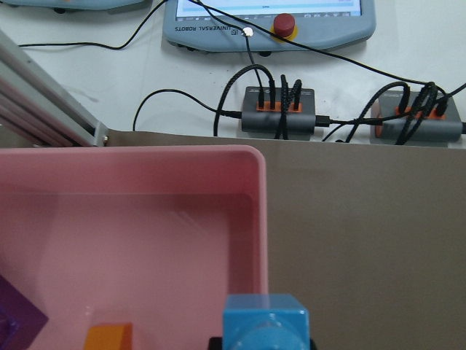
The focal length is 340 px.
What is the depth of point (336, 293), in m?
0.296
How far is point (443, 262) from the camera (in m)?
0.296
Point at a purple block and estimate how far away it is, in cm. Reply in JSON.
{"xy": [22, 320], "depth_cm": 28.1}
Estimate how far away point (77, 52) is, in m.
0.530
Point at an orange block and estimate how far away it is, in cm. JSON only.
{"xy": [104, 337], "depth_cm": 28.3}
